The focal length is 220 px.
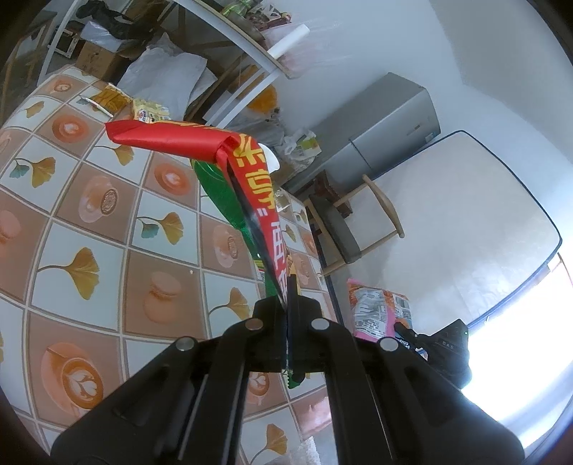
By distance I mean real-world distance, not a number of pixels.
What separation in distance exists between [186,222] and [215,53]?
1634 millimetres

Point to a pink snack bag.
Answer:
(380, 315)

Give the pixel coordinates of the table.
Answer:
(90, 221)

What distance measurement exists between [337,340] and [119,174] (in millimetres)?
305

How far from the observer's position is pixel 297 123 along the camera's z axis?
2.104 metres

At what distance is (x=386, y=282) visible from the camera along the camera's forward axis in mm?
1390

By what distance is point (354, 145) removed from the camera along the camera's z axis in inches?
67.71

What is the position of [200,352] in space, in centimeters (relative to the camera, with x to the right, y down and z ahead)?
(-3.1, 4.5, 6.5)

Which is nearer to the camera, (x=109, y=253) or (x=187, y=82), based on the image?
(x=109, y=253)

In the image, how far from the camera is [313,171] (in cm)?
187.2

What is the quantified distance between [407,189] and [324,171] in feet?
2.333

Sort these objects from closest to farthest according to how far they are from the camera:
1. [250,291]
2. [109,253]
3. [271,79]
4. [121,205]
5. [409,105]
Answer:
[109,253] < [121,205] < [250,291] < [271,79] < [409,105]

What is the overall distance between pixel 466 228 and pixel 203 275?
5.390 ft

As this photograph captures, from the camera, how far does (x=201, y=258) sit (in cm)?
27.3

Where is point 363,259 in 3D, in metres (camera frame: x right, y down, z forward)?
(0.570, 0.247, 1.582)

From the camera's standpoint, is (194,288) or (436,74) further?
(436,74)

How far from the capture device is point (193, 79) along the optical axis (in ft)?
3.385

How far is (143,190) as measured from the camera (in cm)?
24.7

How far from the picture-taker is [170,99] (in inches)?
40.93
